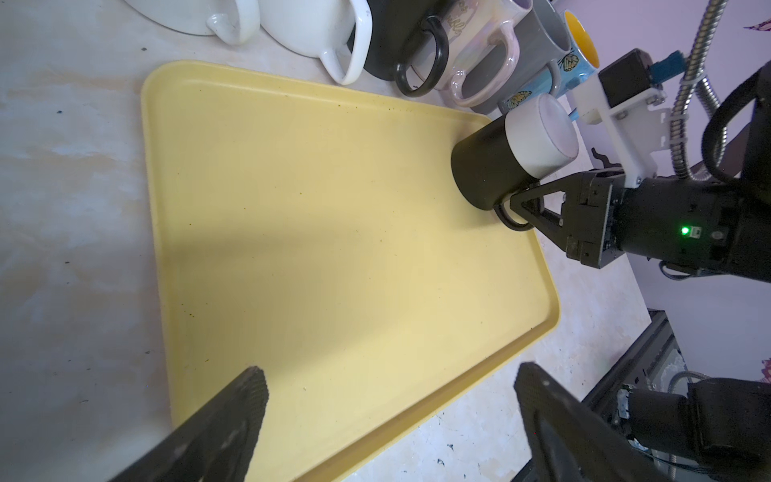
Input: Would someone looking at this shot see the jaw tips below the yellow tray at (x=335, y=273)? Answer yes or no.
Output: Yes.
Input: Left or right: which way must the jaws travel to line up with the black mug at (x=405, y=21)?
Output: The black mug at (x=405, y=21)? right.
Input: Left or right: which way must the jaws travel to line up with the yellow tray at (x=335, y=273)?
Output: The yellow tray at (x=335, y=273)? left.
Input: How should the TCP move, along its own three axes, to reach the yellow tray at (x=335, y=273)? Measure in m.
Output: The gripper should go 0.040 m to the left, 0.035 m down and 0.112 m forward.
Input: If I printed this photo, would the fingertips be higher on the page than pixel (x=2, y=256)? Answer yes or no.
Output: No.
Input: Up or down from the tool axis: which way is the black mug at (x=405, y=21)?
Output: For pointing at the black mug at (x=405, y=21), the required vertical shift in gripper coordinates is up.
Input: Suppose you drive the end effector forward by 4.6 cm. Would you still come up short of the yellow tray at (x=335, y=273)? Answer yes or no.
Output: Yes
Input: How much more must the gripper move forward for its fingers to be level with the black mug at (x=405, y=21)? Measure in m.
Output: 0.233 m ahead.
